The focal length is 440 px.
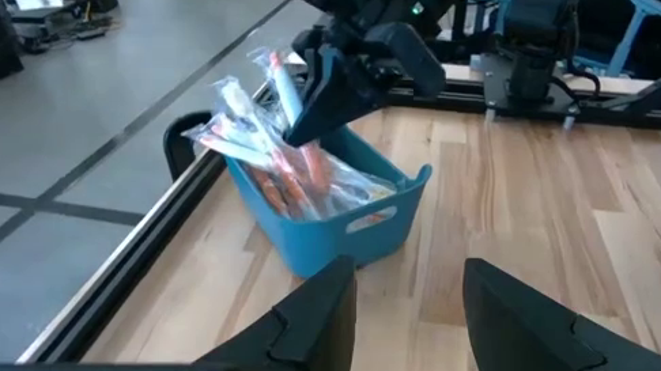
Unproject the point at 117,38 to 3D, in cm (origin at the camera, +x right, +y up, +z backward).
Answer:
(-171.5, 118.9, -380.2)

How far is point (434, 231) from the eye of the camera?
0.428 metres

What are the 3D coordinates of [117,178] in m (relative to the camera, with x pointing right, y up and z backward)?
(-0.985, 0.029, -2.155)

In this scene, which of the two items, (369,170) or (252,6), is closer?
(369,170)

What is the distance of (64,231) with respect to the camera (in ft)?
6.068

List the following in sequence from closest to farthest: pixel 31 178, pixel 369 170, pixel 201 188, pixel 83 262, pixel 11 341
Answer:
pixel 369 170 → pixel 201 188 → pixel 11 341 → pixel 83 262 → pixel 31 178

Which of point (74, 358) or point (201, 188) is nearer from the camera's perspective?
point (74, 358)

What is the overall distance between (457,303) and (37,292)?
1678mm

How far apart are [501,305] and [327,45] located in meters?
0.297

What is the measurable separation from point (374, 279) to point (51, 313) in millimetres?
1511

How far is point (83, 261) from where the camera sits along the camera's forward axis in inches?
66.97

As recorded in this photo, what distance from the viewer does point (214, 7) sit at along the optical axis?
4.483 meters

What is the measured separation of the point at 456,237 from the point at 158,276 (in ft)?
0.905

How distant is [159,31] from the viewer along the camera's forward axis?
3913 millimetres

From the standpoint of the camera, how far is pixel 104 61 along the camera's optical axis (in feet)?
11.200

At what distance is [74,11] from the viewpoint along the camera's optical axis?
3.926 metres

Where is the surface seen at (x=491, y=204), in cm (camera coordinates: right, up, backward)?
(17.3, -2.0, -45.8)

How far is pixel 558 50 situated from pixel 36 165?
2.445 metres

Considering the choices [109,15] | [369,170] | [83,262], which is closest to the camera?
[369,170]

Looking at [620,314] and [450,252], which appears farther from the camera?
[450,252]

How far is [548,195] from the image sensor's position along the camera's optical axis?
46.8 cm

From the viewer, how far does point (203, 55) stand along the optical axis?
3457 millimetres

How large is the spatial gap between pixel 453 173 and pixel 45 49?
400.4 centimetres
